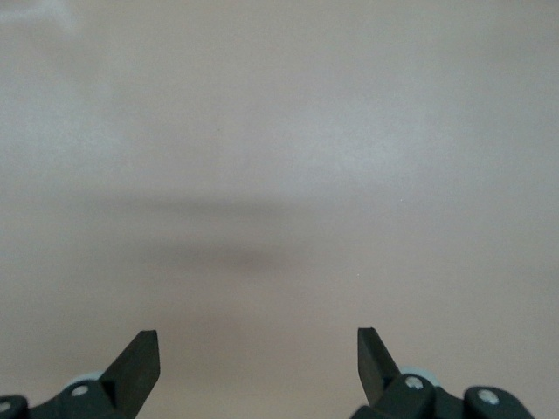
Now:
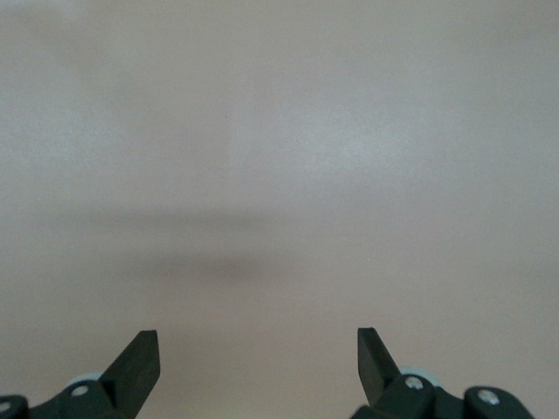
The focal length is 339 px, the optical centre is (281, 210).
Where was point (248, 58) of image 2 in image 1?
[242, 71]
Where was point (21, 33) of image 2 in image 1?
[23, 45]
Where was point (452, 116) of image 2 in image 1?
[447, 132]
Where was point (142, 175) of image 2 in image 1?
[137, 185]
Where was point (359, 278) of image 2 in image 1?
[349, 292]
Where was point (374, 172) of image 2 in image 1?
[366, 187]
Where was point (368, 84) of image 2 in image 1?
[361, 98]
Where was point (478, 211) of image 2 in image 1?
[472, 229]
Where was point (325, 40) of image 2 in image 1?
[319, 54]
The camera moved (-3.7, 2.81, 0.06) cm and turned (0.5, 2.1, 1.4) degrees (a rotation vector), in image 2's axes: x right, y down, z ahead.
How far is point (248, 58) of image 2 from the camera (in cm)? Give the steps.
Same point in image 1: (242, 71)
Lens distortion: small
With the camera's turn undone = (242, 71) rotated by (-0.5, -2.1, -1.4) degrees = (226, 75)
Parallax in x = 226 - 248 = -22 px
Pixels from centre = 226 - 281 = -55 px
Depth = (focal length * move right - pixels from centre * move ahead) / parallax = (339 * (-3.7) - (-55) * 0.06) / (-22) = (-1254.3 - (-3.3)) / (-22) = -1251 / (-22) = 56.9 cm
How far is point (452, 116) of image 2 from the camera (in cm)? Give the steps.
Same point in image 1: (447, 132)
Lens distortion: small
With the camera's turn undone = (447, 132) rotated by (-0.5, -2.1, -1.4) degrees = (430, 133)
Parallax in x = 430 - 452 = -22 px
Pixels from centre = 430 - 281 = 149 px
Depth = (focal length * move right - pixels from centre * move ahead) / parallax = (339 * (-3.7) - 149 * 0.06) / (-22) = (-1254.3 - 8.94) / (-22) = -1263.24 / (-22) = 57.4 cm
